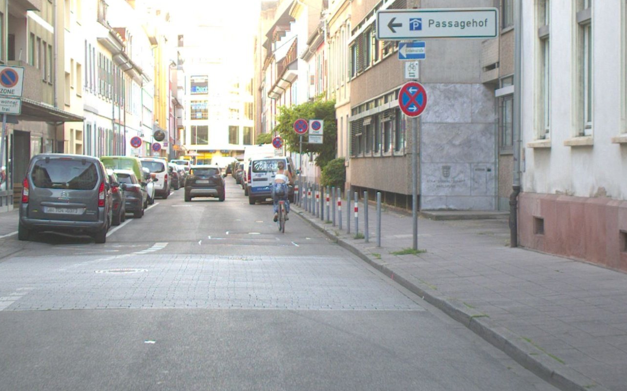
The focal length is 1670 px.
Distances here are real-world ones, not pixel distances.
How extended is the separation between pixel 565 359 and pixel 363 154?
5700 centimetres

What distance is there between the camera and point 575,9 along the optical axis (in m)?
25.3

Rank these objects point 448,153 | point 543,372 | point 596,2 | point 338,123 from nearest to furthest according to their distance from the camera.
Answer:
point 543,372 < point 596,2 < point 448,153 < point 338,123

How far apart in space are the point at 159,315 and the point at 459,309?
3345 millimetres

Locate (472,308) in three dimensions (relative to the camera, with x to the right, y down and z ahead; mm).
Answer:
(1632, 1159, 17205)

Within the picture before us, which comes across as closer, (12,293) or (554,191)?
(12,293)

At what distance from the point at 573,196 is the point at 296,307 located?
809 cm

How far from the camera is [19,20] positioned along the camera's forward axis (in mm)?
48973

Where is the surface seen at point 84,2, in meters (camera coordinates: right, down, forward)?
(-9.04, -7.59, 65.84)

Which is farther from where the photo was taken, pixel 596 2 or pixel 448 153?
pixel 448 153

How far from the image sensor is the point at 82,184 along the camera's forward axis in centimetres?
3358

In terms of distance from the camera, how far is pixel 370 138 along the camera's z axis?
6347 centimetres

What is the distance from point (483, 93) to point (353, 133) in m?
29.9

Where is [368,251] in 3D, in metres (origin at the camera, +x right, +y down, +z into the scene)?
(1.00, 1.01, 30.29)

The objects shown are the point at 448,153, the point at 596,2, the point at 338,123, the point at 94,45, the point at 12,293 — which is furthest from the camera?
the point at 94,45

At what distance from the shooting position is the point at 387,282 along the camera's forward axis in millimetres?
22032

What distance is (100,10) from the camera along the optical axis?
77.9 meters

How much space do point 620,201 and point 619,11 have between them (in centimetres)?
253

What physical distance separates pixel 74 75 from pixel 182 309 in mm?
46762

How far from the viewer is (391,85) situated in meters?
55.9

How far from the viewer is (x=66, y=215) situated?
33.5 metres

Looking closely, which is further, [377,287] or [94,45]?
[94,45]

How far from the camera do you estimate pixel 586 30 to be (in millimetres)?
24380
